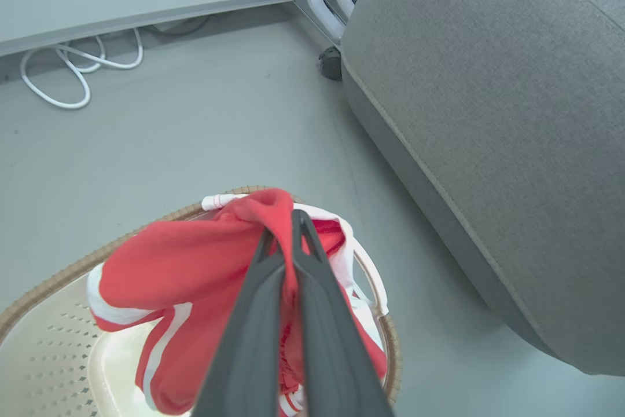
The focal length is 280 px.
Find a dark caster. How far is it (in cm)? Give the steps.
Pixel: (331, 62)
Edge pixels: (329, 47), (330, 79)
Span in the image = √((330 - 329)² + (79 - 47)²) = 32 px
Physical span ≈ 6.3 cm
Depth = focal length × physical span / span in the image = 280 × 6.3 / 32 = 55.1 cm
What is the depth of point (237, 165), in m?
0.460
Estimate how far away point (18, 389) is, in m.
0.198
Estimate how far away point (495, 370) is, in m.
0.397
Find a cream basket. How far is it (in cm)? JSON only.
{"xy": [41, 358], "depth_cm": 22.7}
